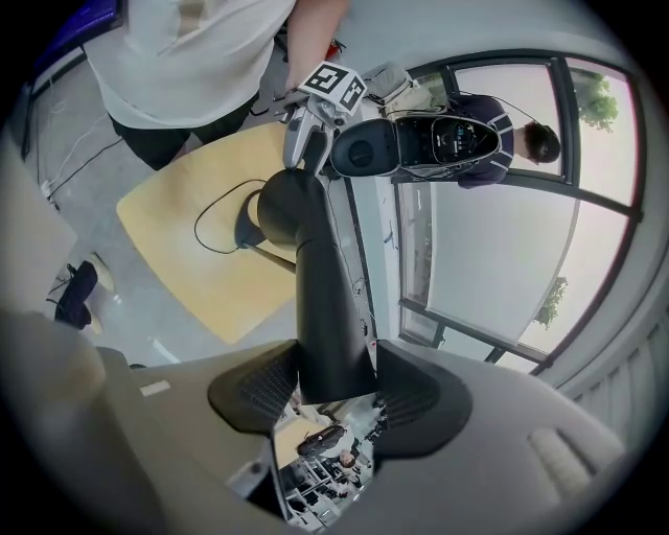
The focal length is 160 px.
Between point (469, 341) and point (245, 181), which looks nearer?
point (245, 181)

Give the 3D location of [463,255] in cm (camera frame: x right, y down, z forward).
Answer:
(125.7, -9.2, 132.3)

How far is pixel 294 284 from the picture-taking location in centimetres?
63.5

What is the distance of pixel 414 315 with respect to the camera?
2352mm

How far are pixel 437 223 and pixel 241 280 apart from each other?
1.675 meters

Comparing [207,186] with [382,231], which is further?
[382,231]

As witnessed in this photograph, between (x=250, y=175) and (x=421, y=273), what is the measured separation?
1.977m

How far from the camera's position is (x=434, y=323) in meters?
2.079

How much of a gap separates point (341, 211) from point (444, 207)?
1.035 metres

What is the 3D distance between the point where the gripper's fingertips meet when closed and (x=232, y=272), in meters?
0.502

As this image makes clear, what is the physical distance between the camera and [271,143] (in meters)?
0.430

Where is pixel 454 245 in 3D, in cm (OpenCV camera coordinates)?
(116.8, -19.7, 135.9)

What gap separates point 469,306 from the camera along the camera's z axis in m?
1.466

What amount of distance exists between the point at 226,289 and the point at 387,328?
2.441 meters

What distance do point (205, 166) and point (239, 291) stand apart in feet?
1.365

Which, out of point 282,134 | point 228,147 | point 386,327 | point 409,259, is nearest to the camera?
point 228,147

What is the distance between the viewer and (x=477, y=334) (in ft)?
4.680

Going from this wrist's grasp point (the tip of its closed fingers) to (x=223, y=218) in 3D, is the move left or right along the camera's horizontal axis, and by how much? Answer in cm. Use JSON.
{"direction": "left", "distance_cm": 34.4}

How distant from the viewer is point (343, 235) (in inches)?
68.19

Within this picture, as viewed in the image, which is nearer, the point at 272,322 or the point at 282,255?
the point at 282,255

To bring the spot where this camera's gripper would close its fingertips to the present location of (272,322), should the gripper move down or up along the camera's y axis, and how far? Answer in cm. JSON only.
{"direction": "down", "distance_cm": 51.4}

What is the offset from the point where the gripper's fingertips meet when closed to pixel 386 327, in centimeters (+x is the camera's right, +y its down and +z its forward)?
(79.5, 96.7, 228.1)

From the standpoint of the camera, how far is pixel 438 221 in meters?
1.378

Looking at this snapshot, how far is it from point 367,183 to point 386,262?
0.874 m

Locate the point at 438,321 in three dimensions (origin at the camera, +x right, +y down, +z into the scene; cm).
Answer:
(132.4, 74.4, 179.4)

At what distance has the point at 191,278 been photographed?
0.386 meters

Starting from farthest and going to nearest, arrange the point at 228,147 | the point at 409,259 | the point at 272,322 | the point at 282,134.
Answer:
the point at 409,259 > the point at 272,322 > the point at 282,134 > the point at 228,147
